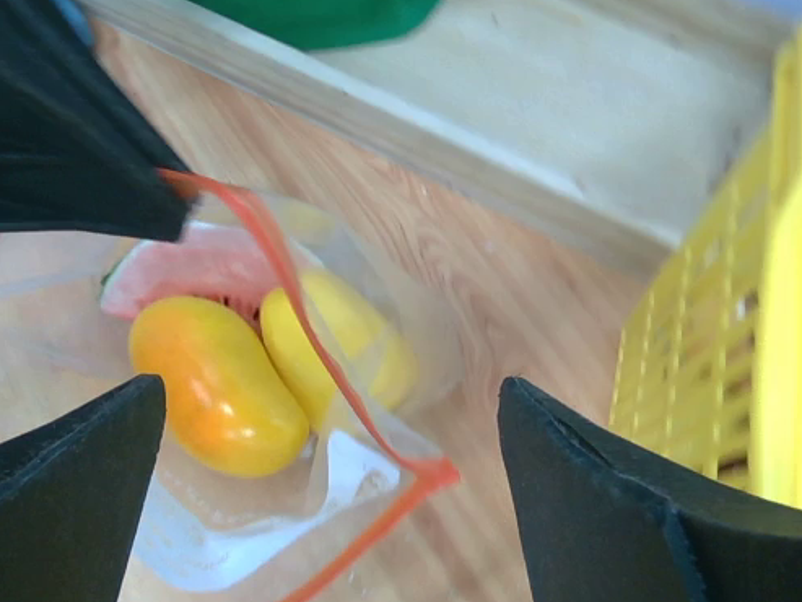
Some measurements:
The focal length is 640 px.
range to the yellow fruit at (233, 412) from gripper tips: 176 millimetres.
